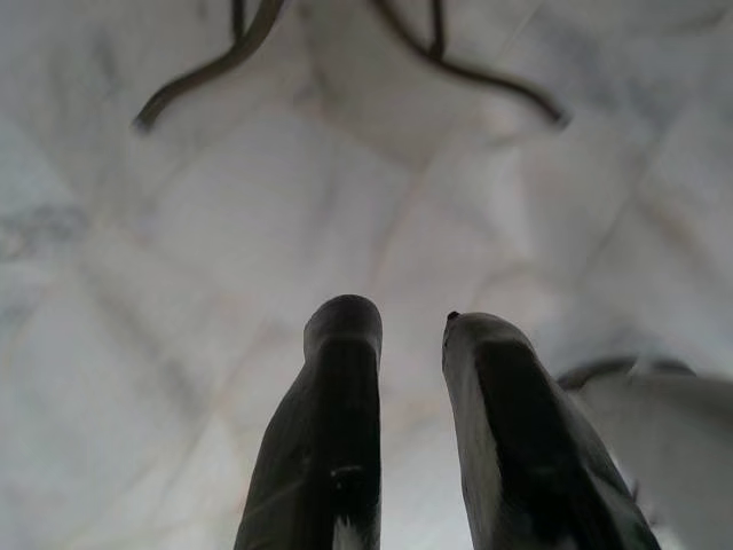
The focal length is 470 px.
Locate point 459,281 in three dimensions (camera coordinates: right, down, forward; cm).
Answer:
(12.9, 0.8, 67.9)

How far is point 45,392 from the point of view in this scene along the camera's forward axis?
69.4cm

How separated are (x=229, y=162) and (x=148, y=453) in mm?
452

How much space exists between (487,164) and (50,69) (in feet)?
2.463

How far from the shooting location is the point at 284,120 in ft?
2.523

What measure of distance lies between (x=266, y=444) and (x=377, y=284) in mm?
608

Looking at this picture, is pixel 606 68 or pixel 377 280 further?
pixel 606 68

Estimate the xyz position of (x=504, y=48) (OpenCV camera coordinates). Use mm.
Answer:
(229, -388, 798)

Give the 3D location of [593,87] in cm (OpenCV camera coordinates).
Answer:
(38.1, -32.1, 79.7)

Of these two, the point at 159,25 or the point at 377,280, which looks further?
the point at 159,25

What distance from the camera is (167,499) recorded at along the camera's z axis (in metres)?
0.657

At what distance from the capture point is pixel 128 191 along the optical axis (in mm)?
745

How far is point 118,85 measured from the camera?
0.786 m

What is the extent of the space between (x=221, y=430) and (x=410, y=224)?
403 millimetres

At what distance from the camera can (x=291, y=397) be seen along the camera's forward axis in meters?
0.075

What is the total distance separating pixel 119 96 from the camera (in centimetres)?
78.2

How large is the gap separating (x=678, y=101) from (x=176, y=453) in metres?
0.981

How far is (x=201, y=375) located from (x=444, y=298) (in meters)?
0.367

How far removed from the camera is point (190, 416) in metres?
0.669

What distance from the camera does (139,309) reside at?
2.287 ft
